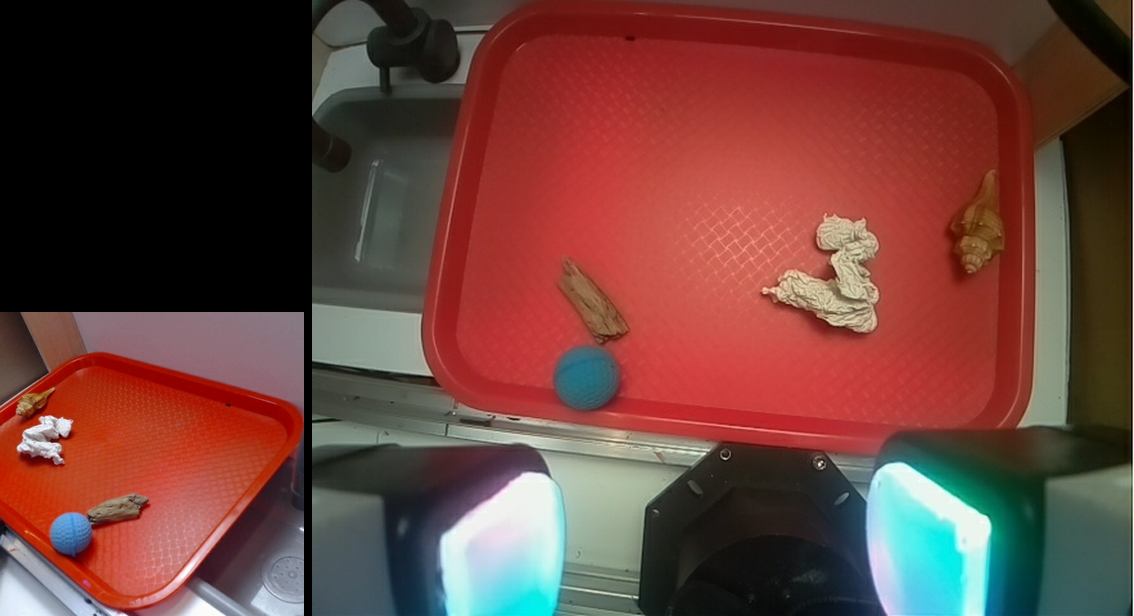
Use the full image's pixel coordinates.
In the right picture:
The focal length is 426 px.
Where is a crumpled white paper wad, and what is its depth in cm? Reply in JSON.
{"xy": [831, 284], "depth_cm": 27.5}
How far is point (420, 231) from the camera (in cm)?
31.4
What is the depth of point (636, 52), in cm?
30.9
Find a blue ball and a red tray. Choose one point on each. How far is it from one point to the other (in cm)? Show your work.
Blue ball: at (587, 375), depth ≈ 25.5 cm
Red tray: at (697, 117), depth ≈ 30.3 cm
Difference in the image plane ≈ 19.1 cm
Depth difference = 30.3 − 25.5 = 4.8 cm
Straight-line distance = √(difference in the image plane² + depth difference²) = √(19.1² + 4.8²) = 19.7 cm
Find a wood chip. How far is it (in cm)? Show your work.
Pixel: (595, 302)
Opposite edges: (562, 265), (617, 338)
Apparent size = √((617 − 562)² + (338 − 265)²) = 91 px
Real size ≈ 6.3 cm
Depth = focal length × real size ÷ apparent size = 426 × 6.3 ÷ 91 = 29.5 cm
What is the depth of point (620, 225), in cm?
29.7
